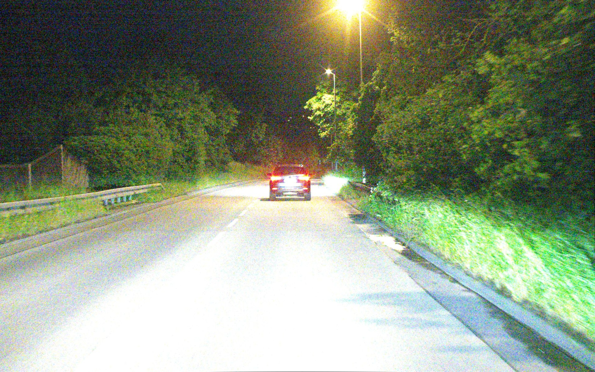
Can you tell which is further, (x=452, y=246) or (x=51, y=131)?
(x=51, y=131)

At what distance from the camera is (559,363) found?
849 centimetres

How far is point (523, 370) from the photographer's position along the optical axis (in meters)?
8.13

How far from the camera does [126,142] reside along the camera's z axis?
133 feet

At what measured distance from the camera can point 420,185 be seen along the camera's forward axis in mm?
18168

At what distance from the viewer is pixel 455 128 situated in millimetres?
19184

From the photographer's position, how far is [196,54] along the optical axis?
222 feet

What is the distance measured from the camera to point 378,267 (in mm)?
16452

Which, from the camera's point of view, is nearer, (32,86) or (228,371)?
(228,371)

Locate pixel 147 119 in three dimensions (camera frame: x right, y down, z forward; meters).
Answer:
(-6.91, -2.91, 49.38)

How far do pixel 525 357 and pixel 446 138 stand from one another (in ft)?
33.5

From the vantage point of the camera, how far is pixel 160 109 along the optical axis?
2239 inches

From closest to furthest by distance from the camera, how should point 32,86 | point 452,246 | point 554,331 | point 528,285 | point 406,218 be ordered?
point 554,331, point 528,285, point 452,246, point 406,218, point 32,86

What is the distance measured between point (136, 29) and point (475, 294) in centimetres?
5661

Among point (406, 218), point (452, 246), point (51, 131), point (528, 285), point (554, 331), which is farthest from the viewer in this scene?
point (51, 131)

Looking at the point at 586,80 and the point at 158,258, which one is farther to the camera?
the point at 158,258

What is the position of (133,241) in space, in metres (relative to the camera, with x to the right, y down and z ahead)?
(-3.31, 1.20, 21.73)

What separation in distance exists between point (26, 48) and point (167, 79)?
1383 centimetres

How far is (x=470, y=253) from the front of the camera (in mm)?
13730

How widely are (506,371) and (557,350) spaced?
95 centimetres

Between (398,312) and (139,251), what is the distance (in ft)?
29.5

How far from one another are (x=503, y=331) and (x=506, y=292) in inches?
62.0

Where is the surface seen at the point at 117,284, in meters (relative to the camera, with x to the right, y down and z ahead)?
(-2.37, 1.35, 14.11)
